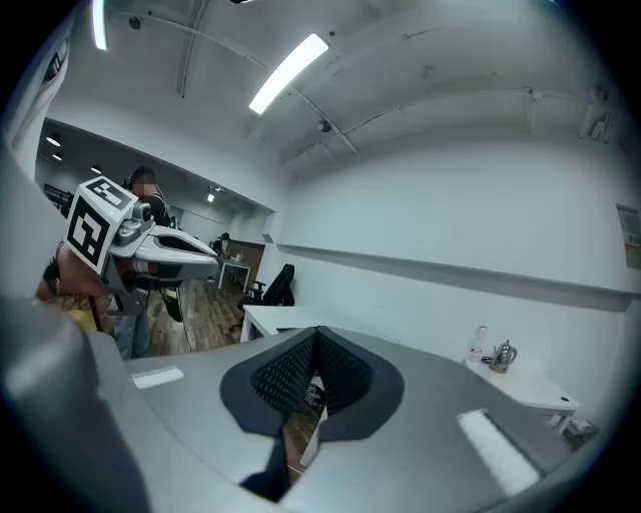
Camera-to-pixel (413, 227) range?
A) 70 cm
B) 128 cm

B)

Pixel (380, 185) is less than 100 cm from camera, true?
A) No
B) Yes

A)

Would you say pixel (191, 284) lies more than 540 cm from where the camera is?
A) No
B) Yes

A)

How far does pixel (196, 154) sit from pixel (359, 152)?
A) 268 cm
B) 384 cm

A)

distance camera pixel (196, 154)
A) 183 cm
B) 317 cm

A)

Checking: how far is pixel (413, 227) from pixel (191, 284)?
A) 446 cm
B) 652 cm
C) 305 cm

A)

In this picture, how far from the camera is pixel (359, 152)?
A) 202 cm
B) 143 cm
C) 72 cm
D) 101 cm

A)

